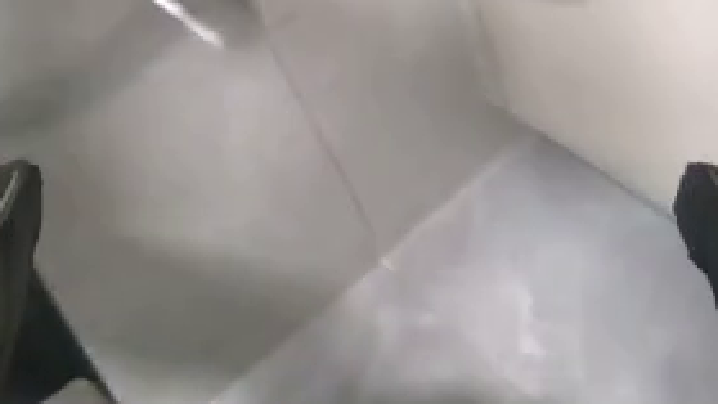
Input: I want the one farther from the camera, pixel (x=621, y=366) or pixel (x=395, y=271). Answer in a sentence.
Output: Of the pair pixel (x=621, y=366) and pixel (x=395, y=271), the one farther out is pixel (x=395, y=271).
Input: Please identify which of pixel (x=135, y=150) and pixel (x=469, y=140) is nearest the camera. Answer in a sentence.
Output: Of pixel (x=135, y=150) and pixel (x=469, y=140), the camera is closer to pixel (x=135, y=150).
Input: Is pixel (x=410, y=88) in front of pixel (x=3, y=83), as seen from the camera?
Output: No
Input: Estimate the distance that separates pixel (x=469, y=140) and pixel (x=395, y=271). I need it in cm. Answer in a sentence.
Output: The distance from pixel (x=469, y=140) to pixel (x=395, y=271) is 19.4 cm.
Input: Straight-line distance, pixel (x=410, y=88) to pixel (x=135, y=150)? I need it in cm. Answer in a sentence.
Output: The direct distance between pixel (x=410, y=88) and pixel (x=135, y=150) works out to 33.8 cm.
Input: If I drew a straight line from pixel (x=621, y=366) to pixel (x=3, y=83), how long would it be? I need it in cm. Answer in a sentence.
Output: The segment joining pixel (x=621, y=366) and pixel (x=3, y=83) has a length of 67.9 cm.
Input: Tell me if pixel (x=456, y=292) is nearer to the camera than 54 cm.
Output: No
